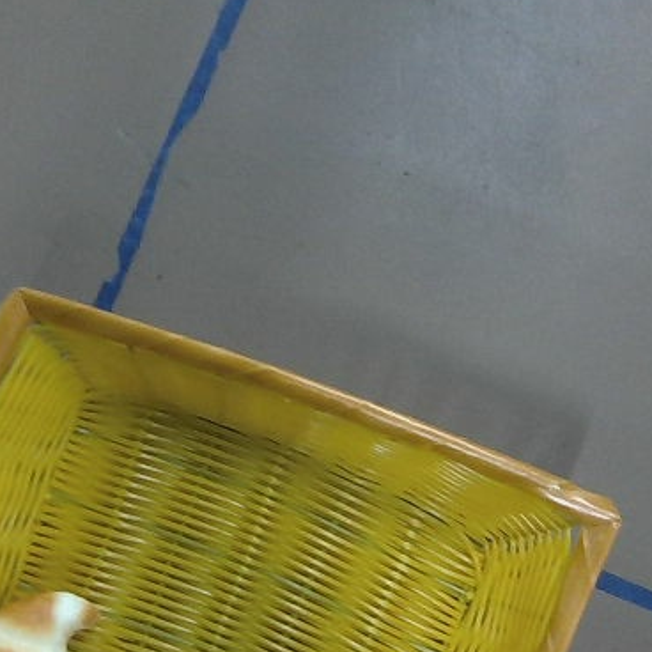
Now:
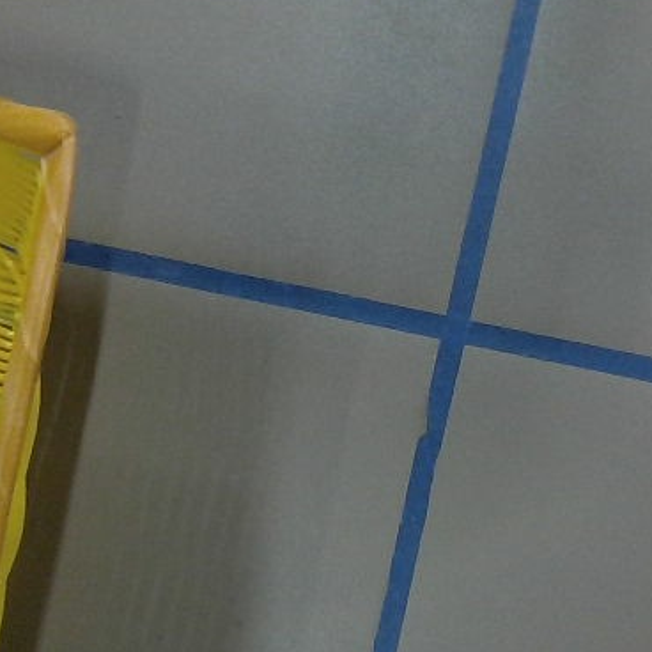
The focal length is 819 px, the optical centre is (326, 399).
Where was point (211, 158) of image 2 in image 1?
[630, 489]
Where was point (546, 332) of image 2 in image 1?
out of view
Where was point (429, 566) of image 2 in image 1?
out of view
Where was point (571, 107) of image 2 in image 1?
out of view
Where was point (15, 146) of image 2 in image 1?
[560, 510]
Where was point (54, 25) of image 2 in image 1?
[528, 361]
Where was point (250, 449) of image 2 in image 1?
out of view
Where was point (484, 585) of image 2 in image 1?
out of view
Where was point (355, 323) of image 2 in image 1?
out of view
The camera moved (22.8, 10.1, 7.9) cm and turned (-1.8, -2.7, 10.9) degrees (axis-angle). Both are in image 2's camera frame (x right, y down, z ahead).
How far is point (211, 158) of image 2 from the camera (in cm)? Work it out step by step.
Match in image 1: (630, 489)
Lens distortion: small
Corrected for the turn = (630, 489) rotated by (1.8, 2.7, -10.9) degrees = (683, 401)
Parallax in x = 683 − 211 = 472 px
Pixels from centre = 683 − 326 = 357 px
Depth = (focal length × move right − pixels from centre × move ahead) / parallax = (819 × 22.8 − 357 × 7.9) / 472 = (18673.2 − 2820.3) / 472 = 15852.9 / 472 = 33.6 cm
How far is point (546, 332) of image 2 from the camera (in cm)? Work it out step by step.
Match in image 1: out of view, so can't triangulate
Depth ≈ 33.7 cm
